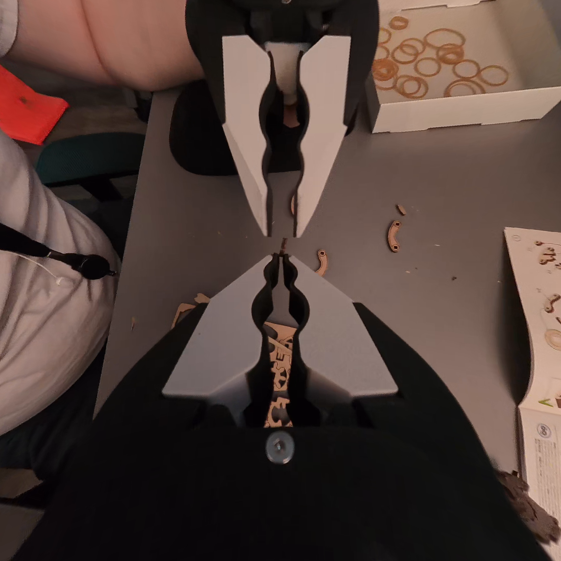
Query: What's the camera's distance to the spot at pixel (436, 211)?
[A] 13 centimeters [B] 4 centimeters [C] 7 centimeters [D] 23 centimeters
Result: [D]
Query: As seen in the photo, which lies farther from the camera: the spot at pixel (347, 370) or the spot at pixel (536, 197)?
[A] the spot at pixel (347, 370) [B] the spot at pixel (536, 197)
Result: [B]
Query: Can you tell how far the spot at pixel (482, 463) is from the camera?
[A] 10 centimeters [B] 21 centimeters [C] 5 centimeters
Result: [C]
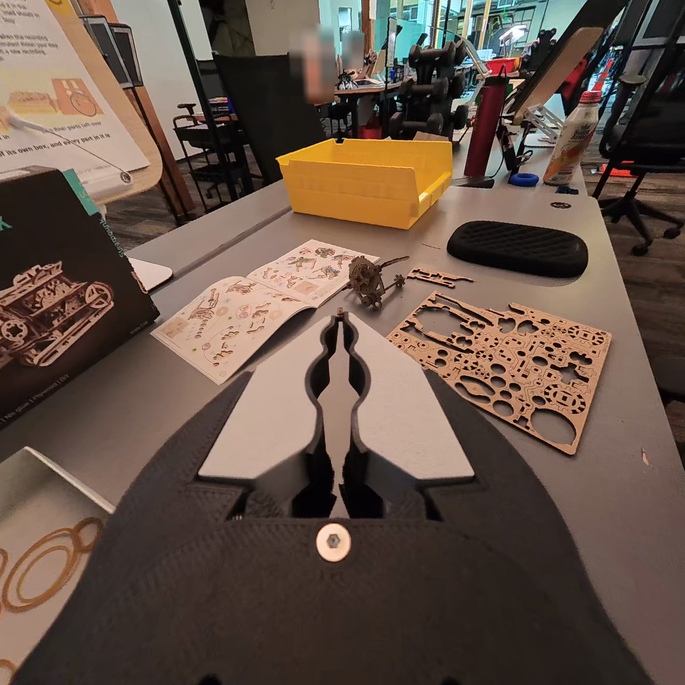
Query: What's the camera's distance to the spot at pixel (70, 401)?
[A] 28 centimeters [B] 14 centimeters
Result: [A]
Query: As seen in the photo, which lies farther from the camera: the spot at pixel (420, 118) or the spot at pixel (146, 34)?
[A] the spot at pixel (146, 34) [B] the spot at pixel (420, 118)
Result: [A]
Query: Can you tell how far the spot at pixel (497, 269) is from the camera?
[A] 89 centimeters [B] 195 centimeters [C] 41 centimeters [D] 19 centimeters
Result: [C]
